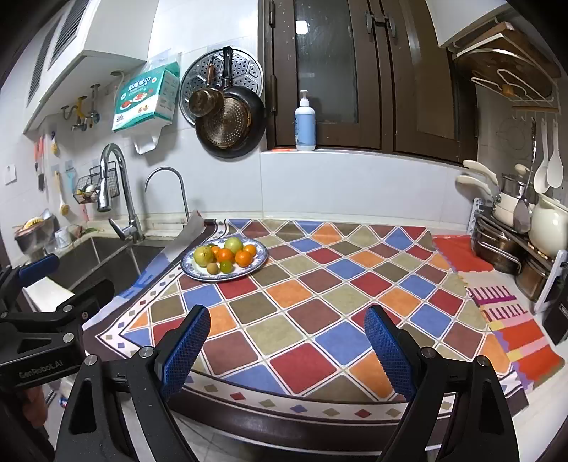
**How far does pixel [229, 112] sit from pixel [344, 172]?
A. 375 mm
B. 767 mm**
A

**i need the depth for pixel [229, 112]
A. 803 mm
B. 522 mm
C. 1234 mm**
B

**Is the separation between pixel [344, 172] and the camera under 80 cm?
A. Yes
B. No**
A

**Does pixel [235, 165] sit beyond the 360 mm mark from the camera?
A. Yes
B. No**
A

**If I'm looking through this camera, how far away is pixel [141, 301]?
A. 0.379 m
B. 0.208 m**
A

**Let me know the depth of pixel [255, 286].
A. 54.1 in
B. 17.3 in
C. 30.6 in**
B

